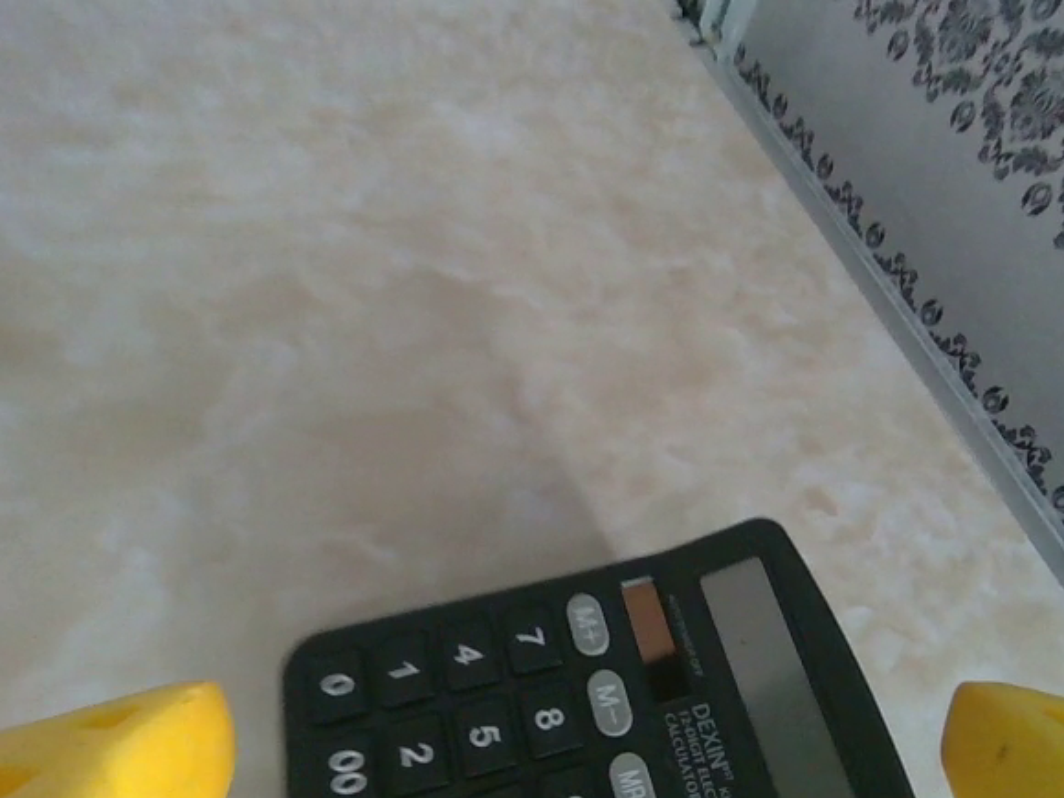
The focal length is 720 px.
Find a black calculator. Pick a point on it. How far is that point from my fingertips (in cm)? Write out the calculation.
Where the fingertips would meet: pixel (592, 720), depth ≈ 9.3 cm
Black calculator: pixel (606, 734), depth ≈ 18.6 cm
Forward = object depth − fingertip depth = 18.6 − 9.3 = 9.3 cm
Right of the fingertips ≈ 0.4 cm
Down from the fingertips ≈ 3.9 cm
Total distance = √(forward² + right² + down²) = √(9.3² + 0.4² + 3.9²) = 10.1 cm
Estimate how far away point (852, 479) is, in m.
0.28
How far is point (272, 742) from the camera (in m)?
0.19
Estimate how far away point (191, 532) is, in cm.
21.4
